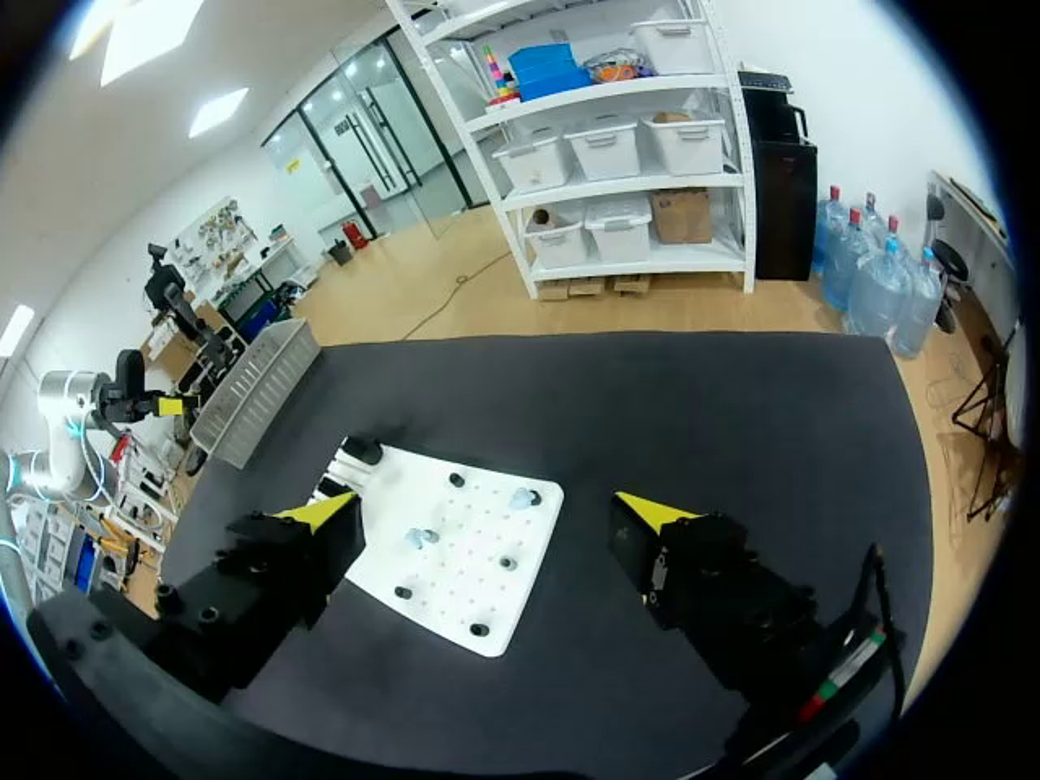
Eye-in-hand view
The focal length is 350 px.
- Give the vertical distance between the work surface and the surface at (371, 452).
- Approx. 27 mm.
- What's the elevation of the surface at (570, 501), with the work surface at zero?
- Approx. 0 mm.
